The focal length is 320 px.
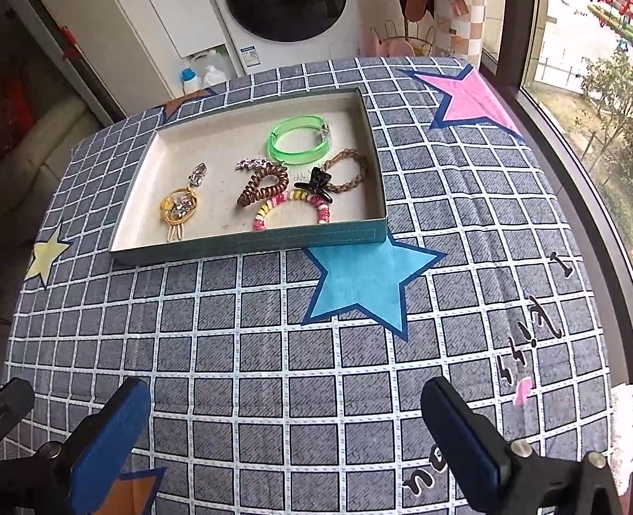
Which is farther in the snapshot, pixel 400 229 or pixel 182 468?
pixel 400 229

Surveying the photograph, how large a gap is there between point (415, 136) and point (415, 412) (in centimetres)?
29.4

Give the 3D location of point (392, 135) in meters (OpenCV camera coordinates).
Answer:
(0.093, -0.146, 0.359)

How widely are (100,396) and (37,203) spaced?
116.1 centimetres

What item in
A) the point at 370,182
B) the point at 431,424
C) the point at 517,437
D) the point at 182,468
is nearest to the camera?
the point at 431,424

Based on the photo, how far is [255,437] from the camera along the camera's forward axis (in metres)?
0.224

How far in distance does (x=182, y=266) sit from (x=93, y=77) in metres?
1.119

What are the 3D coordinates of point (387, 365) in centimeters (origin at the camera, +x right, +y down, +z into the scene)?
(5.7, 8.3, 23.9)

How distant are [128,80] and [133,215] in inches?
40.25

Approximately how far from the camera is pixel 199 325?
27.9 cm

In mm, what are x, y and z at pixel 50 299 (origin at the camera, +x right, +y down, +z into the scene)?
(-364, 49, 330)

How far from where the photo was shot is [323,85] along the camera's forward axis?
434 millimetres

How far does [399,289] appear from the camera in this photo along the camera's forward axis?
0.882ft

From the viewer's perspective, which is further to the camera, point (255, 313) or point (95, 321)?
point (95, 321)

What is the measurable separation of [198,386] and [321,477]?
131 mm

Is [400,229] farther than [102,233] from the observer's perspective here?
No

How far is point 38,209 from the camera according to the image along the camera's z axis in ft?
3.078

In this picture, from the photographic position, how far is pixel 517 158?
0.322 meters

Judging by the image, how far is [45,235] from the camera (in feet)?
1.307

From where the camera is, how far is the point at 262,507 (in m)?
0.194

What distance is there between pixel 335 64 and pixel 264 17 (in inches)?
39.08

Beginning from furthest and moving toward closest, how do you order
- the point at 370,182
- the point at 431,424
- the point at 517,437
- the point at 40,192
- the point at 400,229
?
the point at 40,192 > the point at 370,182 > the point at 400,229 > the point at 517,437 > the point at 431,424

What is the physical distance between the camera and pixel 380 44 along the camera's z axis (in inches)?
43.96
